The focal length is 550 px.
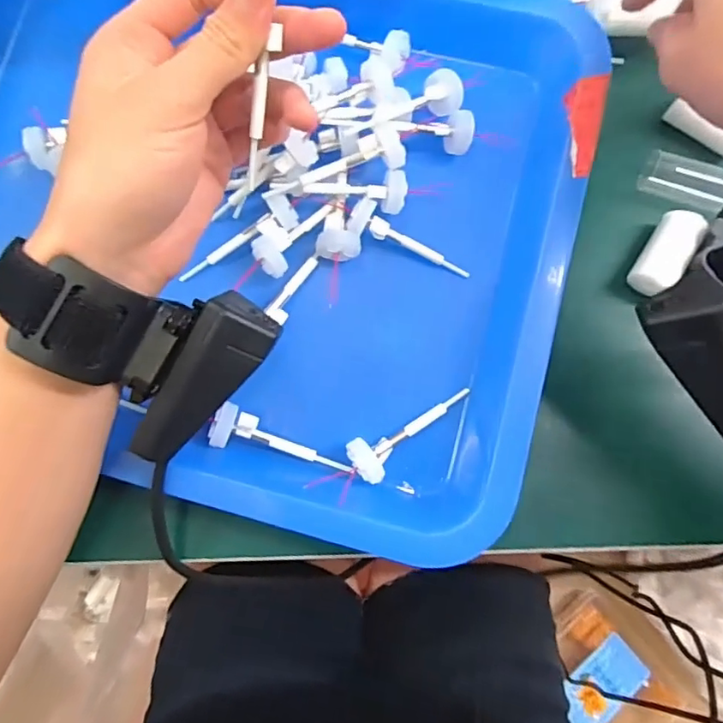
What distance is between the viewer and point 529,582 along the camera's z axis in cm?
48.3

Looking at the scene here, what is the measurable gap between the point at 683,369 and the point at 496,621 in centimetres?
30.7

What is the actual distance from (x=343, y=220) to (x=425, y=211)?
0.148ft

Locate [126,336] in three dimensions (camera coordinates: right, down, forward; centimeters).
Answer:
(-8.3, -1.0, 18.8)

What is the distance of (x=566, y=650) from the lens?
90.8 centimetres

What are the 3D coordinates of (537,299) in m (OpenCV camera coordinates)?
(0.075, -0.028, 0.242)

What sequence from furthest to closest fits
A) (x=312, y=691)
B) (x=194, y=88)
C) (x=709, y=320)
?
(x=312, y=691)
(x=709, y=320)
(x=194, y=88)

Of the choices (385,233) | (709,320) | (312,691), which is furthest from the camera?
(312,691)

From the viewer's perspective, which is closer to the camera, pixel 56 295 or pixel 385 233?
pixel 56 295

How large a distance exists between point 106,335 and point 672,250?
0.256m

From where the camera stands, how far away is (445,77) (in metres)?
0.256

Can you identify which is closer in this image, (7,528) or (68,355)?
(68,355)

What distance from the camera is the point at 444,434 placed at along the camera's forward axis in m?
0.265

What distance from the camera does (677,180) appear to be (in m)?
0.277

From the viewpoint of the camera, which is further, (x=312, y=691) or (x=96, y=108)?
(x=312, y=691)

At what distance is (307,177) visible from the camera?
25.1cm

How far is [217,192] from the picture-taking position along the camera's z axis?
222mm

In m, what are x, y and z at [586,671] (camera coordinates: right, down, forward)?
(0.331, 0.454, 0.886)

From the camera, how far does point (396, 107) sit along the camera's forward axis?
252 mm

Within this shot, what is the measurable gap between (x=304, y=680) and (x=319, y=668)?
1.4 cm

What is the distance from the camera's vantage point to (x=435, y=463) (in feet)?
0.867

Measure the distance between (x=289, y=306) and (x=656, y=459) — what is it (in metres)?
0.187

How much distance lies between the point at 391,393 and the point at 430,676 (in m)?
0.264
